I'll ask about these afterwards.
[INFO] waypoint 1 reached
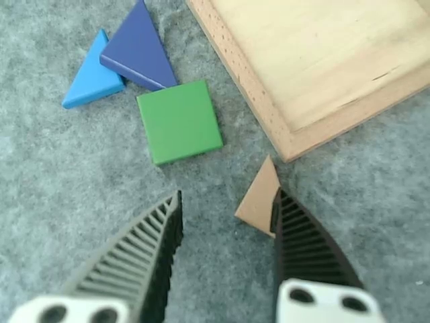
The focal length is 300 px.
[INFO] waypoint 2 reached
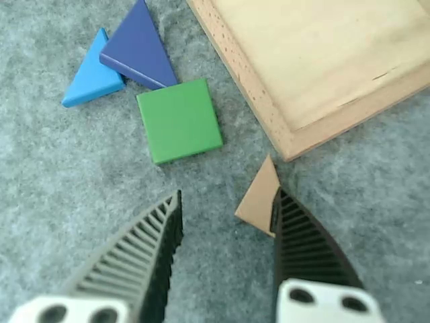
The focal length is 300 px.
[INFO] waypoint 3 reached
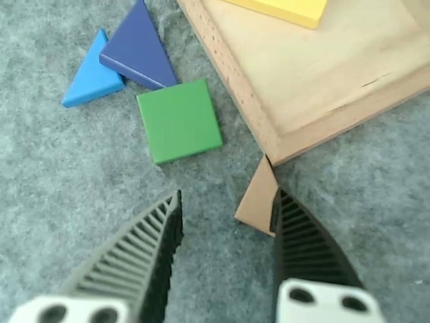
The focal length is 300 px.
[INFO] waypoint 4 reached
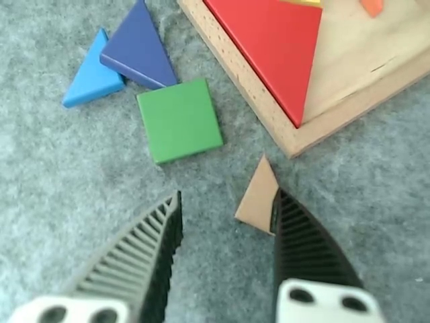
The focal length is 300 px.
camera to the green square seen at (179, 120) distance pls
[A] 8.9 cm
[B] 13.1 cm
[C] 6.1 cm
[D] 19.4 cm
B
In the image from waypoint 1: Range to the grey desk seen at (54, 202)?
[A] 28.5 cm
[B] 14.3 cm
B
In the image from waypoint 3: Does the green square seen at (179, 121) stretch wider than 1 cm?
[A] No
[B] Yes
B
